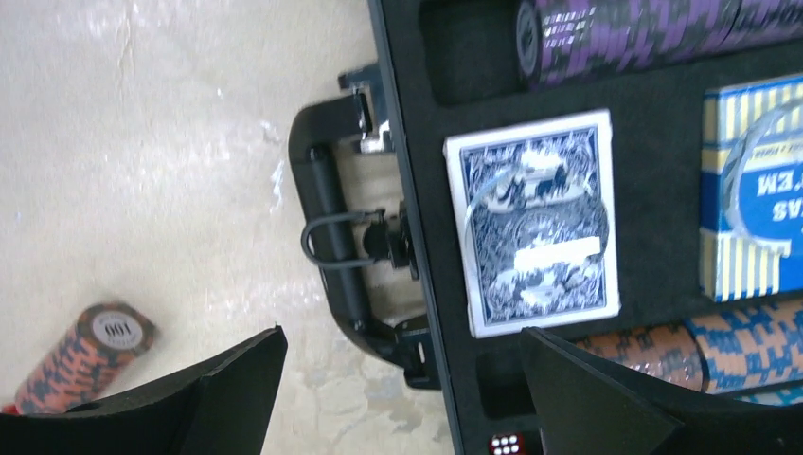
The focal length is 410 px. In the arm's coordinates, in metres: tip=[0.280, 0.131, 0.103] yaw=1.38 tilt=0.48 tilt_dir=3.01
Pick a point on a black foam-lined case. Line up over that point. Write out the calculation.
Black foam-lined case: pixel (455, 92)
Where the gripper would land: (407, 252)
Gap right in the image ≈ 0.022 m
Gap up in the image ≈ 0.086 m
Image right, in the arm's axes = (cos(yaw), sin(yaw)) = (cos(1.38), sin(1.38)) = (0.190, 0.982)
Image up, in the arm's axes = (-sin(yaw), cos(yaw)) = (-0.982, 0.190)
Move = gap right × image right + gap up × image up = 0.022 × (0.190, 0.982) + 0.086 × (-0.982, 0.190) = (-0.080, 0.038) m
New position = tip + move = (0.280, 0.131) + (-0.080, 0.038) = (0.200, 0.169) m
Distance to move = √((-0.080)² + 0.038²) = 0.089 m
Lined up to begin with (within 0.02 m)? 0.089 ≥ 0.02, so no
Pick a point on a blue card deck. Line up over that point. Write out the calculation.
Blue card deck: pixel (530, 172)
Where the gripper would land: (407, 252)
Gap right in the image ≈ 0.051 m
Gap up in the image ≈ 0.054 m
Image right, in the arm's axes = (cos(yaw), sin(yaw)) = (cos(1.38), sin(1.38)) = (0.190, 0.982)
Image up, in the arm's axes = (-sin(yaw), cos(yaw)) = (-0.982, 0.190)
Move = gap right × image right + gap up × image up = 0.051 × (0.190, 0.982) + 0.054 × (-0.982, 0.190) = (-0.043, 0.060) m
New position = tip + move = (0.280, 0.131) + (-0.043, 0.060) = (0.237, 0.191) m
Distance to move = √((-0.043)² + 0.060²) = 0.074 m
Lined up to begin with (within 0.02 m)? 0.074 ≥ 0.02, so no
